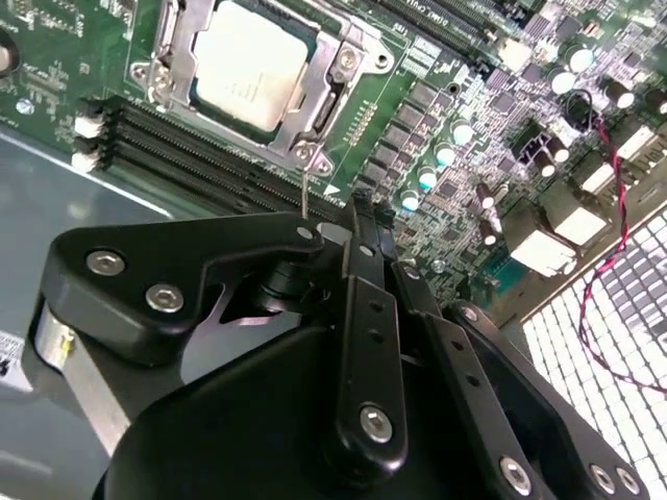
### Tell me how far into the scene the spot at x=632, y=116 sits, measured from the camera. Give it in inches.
6.5 inches

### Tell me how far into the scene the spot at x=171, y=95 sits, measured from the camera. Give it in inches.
7.3 inches

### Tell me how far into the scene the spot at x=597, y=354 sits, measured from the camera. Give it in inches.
6.0 inches

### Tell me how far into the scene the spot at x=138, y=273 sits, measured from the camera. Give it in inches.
2.9 inches

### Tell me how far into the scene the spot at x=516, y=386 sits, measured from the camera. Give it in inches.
3.9 inches

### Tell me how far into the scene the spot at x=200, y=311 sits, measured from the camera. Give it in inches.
2.9 inches

